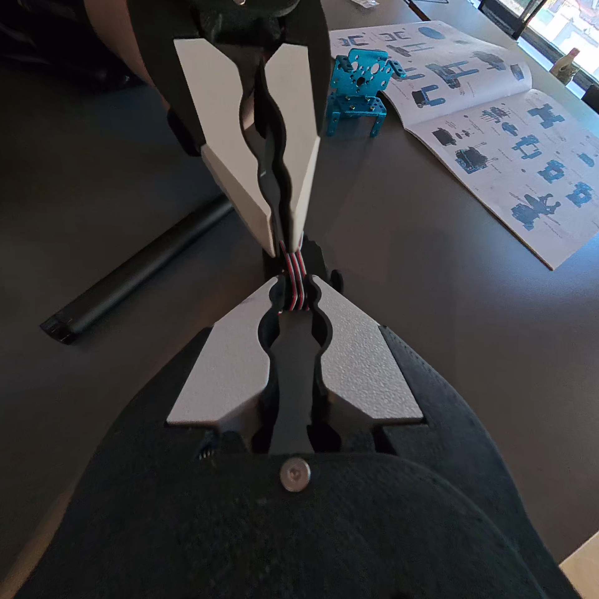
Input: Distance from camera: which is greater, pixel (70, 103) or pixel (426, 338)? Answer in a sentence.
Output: I think pixel (70, 103).
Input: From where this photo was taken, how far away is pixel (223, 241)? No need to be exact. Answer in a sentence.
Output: I'd estimate 19 cm.
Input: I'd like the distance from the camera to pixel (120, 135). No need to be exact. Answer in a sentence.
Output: I'd say 21 cm.
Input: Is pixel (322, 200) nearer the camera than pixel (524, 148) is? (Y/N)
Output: Y
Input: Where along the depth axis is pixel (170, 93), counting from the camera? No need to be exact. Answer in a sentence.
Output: I'd say 11 cm.
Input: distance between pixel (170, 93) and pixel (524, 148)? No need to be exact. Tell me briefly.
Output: Straight line: 40 cm.
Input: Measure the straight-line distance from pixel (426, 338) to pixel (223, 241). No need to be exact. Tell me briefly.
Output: About 16 cm.
